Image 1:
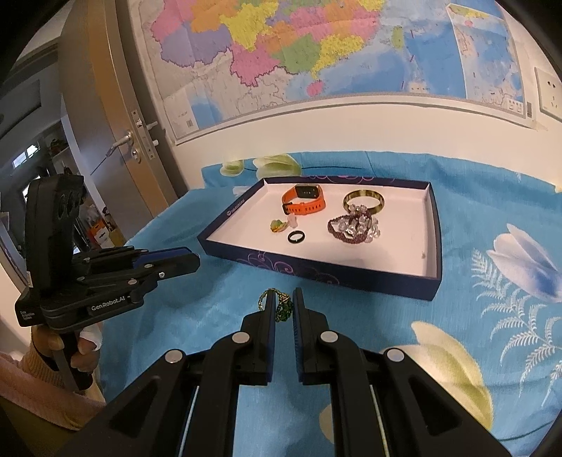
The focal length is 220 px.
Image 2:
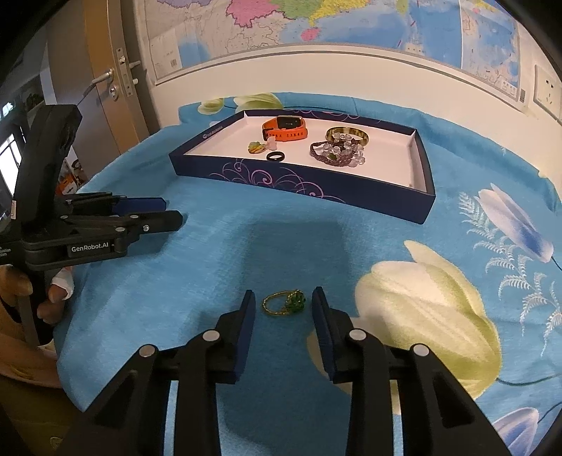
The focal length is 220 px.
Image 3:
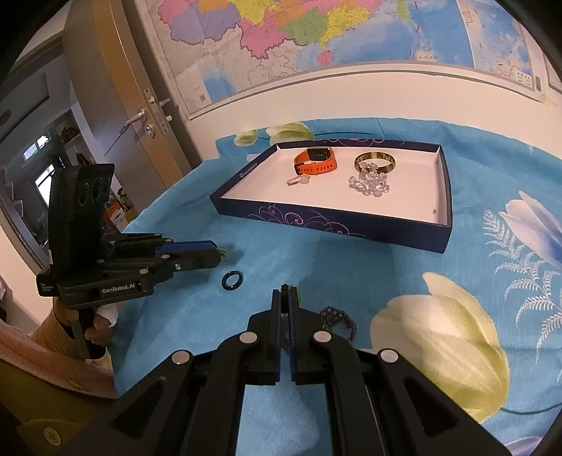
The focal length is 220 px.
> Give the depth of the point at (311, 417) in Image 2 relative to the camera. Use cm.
8.1 cm, roughly.
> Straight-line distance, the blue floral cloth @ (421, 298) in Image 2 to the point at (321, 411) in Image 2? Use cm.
Roughly 9.2 cm.
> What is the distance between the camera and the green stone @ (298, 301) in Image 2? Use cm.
Close to 12.1 cm.
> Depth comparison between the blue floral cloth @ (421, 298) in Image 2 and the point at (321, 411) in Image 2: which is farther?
the blue floral cloth @ (421, 298) in Image 2
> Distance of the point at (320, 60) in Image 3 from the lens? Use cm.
It's roughly 29.2 cm from the lens.
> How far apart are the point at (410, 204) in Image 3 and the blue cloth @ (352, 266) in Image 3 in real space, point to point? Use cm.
Looks like 10.9 cm.
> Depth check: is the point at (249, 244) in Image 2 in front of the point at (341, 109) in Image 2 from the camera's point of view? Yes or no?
Yes
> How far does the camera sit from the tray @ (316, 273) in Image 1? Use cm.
Somewhere near 20.7 cm.
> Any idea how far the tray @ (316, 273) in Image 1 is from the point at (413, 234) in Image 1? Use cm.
About 13.3 cm, straight-line.
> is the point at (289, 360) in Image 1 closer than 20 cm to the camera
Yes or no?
Yes
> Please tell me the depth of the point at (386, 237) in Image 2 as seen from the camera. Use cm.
15.3 cm, roughly.
